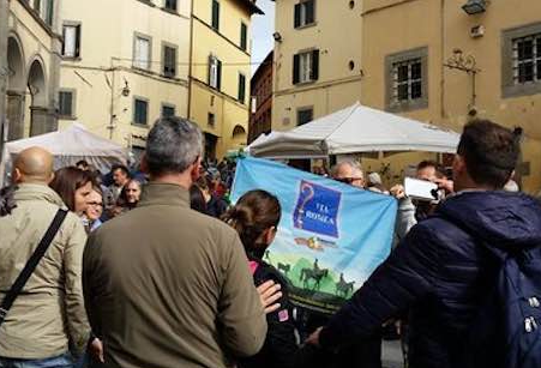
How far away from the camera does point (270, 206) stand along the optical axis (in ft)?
9.78

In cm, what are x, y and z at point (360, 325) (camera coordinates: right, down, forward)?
(31, 50, 249)

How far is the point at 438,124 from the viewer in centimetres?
1724

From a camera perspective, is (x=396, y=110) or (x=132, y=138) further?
(x=132, y=138)

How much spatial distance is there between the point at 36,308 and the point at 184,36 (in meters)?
33.9

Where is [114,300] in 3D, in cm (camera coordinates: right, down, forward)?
(-51, 38, 232)

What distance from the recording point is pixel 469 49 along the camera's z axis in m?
16.7

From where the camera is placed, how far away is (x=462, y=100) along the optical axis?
663 inches

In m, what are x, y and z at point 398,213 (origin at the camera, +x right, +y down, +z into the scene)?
(1.02, 0.24, 5.63)

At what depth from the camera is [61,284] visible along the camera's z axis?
3.38 meters

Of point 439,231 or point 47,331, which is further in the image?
point 47,331

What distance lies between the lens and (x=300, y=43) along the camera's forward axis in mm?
30702

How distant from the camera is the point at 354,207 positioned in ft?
17.5

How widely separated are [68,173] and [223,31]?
3758 centimetres

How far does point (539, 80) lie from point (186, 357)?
1476 cm

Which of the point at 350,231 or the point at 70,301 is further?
the point at 350,231

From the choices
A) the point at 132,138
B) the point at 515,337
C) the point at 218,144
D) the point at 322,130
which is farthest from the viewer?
the point at 218,144

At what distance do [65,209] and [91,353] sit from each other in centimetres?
82

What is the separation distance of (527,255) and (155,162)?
127 cm

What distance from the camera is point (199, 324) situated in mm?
2259

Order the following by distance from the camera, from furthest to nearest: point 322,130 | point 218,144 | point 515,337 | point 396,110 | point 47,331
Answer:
point 218,144, point 396,110, point 322,130, point 47,331, point 515,337

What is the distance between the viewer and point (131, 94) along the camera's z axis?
3323 centimetres

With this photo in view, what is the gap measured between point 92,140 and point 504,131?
1329cm
